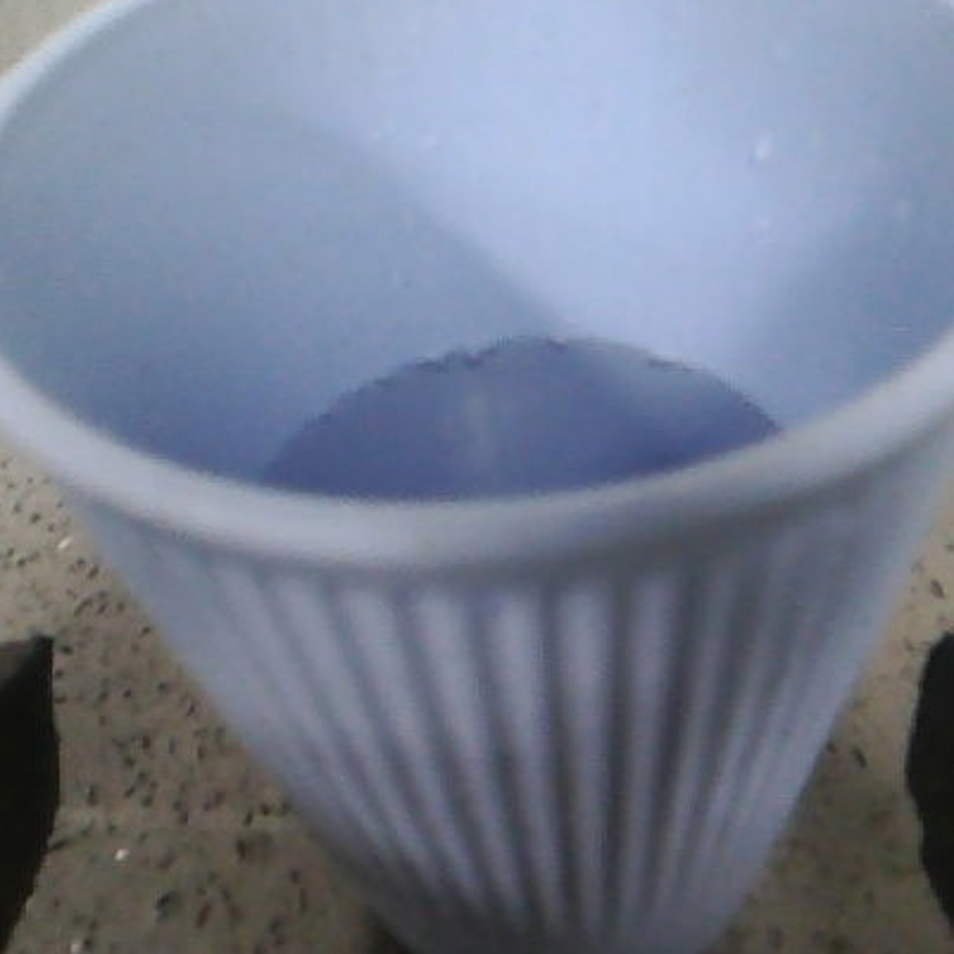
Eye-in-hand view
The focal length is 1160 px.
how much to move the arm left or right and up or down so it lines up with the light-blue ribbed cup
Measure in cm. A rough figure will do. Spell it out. zero centimetres to the left, two centimetres up
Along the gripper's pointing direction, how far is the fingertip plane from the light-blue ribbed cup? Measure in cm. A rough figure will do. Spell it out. three centimetres
